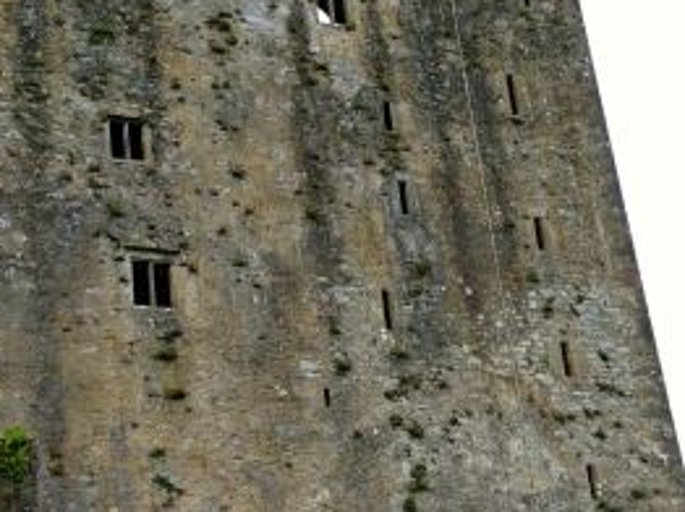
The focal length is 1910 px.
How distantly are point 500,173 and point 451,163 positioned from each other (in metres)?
0.94

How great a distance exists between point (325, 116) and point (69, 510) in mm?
8871

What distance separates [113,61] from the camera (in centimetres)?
3165

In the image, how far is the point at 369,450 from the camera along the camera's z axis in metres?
29.2

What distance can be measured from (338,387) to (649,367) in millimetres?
5717

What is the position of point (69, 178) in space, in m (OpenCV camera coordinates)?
(-4.25, -1.20, 30.05)

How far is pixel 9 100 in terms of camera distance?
30447mm

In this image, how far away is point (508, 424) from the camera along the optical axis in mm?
30398

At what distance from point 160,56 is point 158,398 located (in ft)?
21.6

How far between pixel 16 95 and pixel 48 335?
14.5 ft

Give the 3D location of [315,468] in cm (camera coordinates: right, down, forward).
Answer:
(-41, 318, 2864)

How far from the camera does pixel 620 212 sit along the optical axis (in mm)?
33701

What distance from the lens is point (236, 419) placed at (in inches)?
1127

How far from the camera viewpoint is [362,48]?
111 ft

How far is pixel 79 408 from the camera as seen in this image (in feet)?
91.3

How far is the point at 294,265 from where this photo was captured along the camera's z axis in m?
30.6

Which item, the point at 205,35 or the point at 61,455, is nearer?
the point at 61,455

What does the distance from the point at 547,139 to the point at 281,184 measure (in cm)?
548

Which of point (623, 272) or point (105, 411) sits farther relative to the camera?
point (623, 272)

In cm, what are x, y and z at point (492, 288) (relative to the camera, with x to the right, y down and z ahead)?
(251, 55, 3177)
